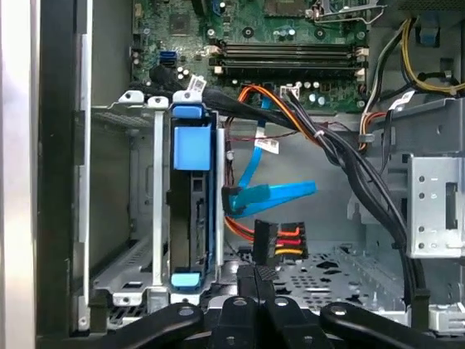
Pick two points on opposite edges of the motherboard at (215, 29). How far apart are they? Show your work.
Real span ≈ 24.2 cm
Edge pixels: (133, 28), (366, 32)
Span in the image = √((366 − 133)² + (32 − 28)²) = 233 px
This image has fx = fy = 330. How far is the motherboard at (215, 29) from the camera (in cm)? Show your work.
Distance from the camera = focal length × real span / span in the image = 330 × 24.2 / 233 = 34.3 cm
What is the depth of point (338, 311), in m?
0.109
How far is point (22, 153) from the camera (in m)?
0.359
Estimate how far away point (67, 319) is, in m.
0.183
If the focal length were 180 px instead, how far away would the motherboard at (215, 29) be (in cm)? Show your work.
Distance from the camera = focal length × real span / span in the image = 180 × 24.2 / 233 = 18.7 cm
